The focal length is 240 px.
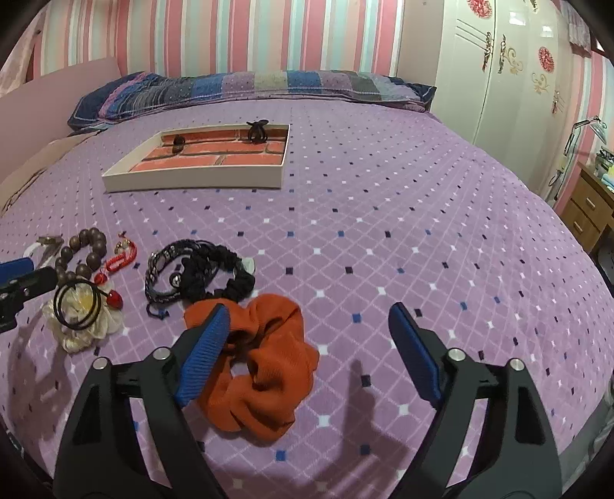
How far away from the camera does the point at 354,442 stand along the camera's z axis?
4.18 inches

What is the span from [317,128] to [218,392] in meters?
0.606

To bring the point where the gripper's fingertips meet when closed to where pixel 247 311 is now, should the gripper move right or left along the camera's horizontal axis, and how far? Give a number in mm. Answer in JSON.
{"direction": "left", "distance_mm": 36}

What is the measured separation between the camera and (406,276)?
0.676 ft

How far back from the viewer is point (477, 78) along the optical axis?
2.852 ft

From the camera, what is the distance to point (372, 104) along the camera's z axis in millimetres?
1039

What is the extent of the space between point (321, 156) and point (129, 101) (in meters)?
1.312

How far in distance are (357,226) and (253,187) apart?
0.524 ft

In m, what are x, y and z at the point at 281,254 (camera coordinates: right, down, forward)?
(-0.023, 0.010, 0.223)

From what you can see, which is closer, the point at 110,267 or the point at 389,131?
the point at 110,267

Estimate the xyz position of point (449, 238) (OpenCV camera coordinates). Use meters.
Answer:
(0.176, -0.007, 0.253)

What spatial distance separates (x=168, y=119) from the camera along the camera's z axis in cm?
74.4

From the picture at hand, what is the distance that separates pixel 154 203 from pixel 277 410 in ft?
1.036

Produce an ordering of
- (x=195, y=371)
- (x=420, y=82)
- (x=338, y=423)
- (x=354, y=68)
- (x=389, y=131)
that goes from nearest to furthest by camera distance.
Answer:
(x=195, y=371), (x=338, y=423), (x=389, y=131), (x=420, y=82), (x=354, y=68)

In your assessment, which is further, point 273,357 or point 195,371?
point 273,357

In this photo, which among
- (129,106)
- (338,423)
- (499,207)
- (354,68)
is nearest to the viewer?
(338,423)

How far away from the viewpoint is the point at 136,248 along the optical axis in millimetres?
214

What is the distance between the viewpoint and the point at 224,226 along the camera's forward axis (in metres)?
0.251

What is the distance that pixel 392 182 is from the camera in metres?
0.357

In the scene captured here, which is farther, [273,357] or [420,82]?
[420,82]

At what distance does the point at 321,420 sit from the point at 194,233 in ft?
0.704

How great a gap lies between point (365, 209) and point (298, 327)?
19.3cm

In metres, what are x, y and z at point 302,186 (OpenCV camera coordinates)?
(-0.005, -0.082, 0.333)

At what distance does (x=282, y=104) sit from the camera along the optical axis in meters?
0.843

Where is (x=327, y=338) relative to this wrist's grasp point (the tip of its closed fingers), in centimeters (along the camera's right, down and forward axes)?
(1.4, 3.1, 3.1)

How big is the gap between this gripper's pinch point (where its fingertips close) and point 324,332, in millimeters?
46

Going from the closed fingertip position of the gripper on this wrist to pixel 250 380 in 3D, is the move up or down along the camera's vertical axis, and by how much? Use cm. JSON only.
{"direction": "down", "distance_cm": 3.0}
